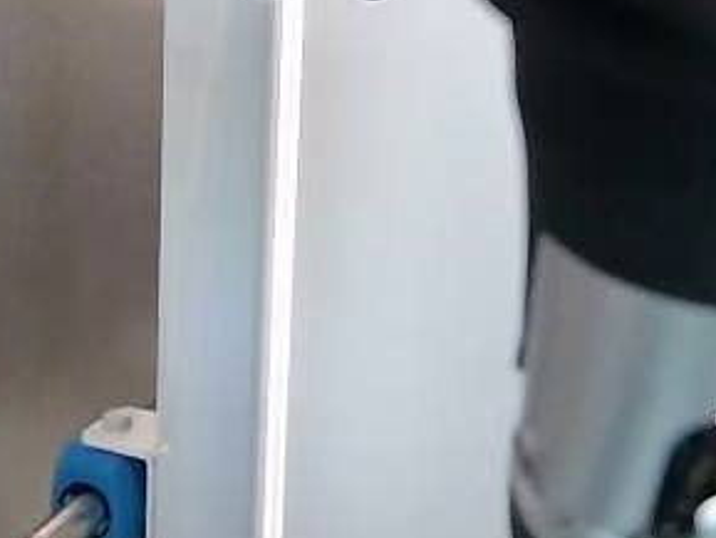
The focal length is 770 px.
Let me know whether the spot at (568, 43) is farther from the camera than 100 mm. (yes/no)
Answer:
no
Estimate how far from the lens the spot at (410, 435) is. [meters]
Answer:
about 0.257 m
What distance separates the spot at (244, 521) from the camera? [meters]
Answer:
about 0.277 m
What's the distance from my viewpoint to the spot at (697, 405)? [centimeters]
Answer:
about 7.5 cm
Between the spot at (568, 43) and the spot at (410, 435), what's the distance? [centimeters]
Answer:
about 20.9 cm
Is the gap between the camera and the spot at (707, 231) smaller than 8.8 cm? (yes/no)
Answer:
yes
